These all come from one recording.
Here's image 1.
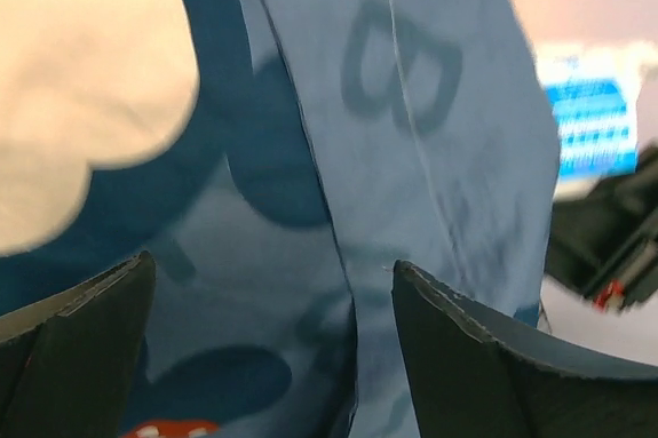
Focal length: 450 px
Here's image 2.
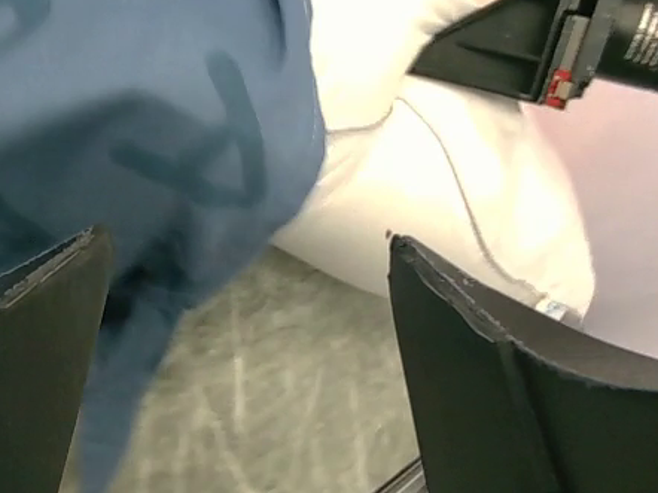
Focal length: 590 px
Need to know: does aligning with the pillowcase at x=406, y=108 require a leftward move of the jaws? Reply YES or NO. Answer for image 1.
NO
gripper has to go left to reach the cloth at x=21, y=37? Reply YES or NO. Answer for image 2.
YES
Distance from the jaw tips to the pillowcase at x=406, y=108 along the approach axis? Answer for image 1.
That'd be 2.8 inches.
